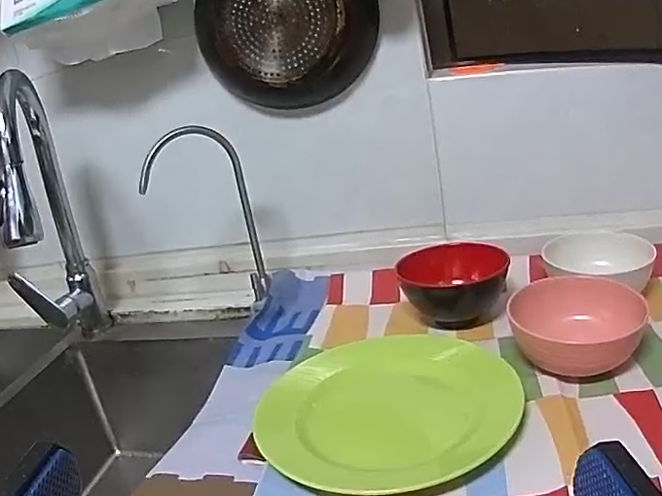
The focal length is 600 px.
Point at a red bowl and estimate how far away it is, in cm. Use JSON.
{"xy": [439, 287], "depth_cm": 56.3}
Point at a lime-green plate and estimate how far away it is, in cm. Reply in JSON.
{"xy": [374, 414], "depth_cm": 48.5}
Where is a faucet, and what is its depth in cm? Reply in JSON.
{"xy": [261, 274], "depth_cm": 72.6}
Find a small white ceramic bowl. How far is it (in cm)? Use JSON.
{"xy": [596, 248], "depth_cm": 64.7}
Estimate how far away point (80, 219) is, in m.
0.86
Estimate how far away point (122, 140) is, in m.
0.80
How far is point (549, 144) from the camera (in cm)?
68.2
